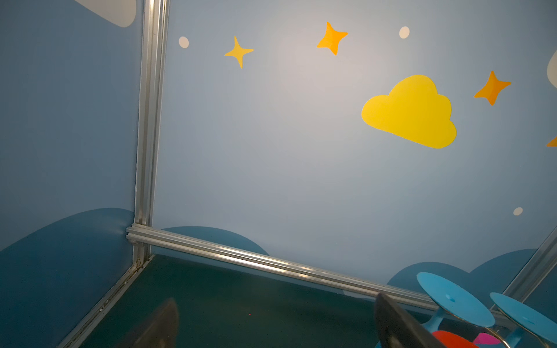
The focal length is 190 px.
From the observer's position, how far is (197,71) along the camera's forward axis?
42.6cm

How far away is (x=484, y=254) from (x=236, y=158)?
2.635 feet

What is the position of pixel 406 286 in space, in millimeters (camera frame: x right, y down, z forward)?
(439, 285, 646)

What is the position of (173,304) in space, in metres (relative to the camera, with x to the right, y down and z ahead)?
(-0.046, 0.048, 0.090)

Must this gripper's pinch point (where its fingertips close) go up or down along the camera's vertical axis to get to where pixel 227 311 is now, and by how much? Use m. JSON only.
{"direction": "down", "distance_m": 0.209}

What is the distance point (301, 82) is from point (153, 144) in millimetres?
367

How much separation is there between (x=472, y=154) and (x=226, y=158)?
0.629 meters

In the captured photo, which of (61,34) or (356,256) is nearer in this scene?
(61,34)

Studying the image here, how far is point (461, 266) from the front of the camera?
625mm

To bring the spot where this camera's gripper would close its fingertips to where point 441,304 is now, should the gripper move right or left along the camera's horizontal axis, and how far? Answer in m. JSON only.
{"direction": "right", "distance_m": 0.191}

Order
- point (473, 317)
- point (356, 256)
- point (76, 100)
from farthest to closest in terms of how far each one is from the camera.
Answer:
point (356, 256) → point (76, 100) → point (473, 317)

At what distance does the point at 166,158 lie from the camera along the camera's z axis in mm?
484

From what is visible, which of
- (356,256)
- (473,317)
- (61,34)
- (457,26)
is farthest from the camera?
(356,256)

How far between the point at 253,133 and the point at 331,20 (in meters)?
0.267

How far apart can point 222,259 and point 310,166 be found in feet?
1.077

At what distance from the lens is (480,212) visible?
1.838ft

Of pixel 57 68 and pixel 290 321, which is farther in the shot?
pixel 290 321

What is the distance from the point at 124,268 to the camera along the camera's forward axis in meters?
0.493

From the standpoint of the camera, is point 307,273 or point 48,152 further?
point 307,273

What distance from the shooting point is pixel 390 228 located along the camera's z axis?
57.0 centimetres

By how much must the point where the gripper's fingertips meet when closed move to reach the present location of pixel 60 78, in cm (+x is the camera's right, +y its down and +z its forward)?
(-30.4, -20.6, 18.7)

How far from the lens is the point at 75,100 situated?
1.012ft

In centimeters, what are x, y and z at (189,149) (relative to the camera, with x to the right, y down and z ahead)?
(-20.6, -10.0, 47.7)

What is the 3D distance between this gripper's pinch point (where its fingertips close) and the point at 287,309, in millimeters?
483

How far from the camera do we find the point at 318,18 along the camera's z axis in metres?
0.399

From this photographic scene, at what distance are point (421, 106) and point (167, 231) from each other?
701mm

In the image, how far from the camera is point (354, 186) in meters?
0.521
